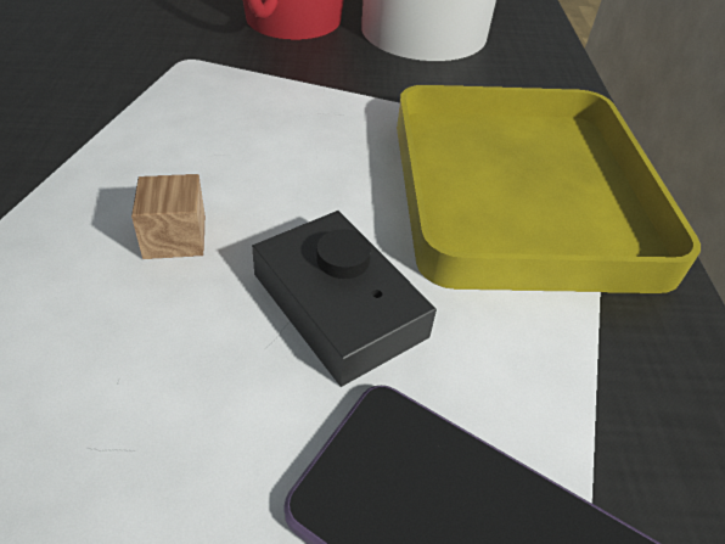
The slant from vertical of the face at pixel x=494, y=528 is 90°.
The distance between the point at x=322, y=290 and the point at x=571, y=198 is 0.175 m.
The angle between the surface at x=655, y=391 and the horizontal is 0°.
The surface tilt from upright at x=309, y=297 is 90°.
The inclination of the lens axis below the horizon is 46°.
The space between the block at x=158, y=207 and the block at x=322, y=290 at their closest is 0.030 m.
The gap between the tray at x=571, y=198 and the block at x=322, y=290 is 0.023 m.
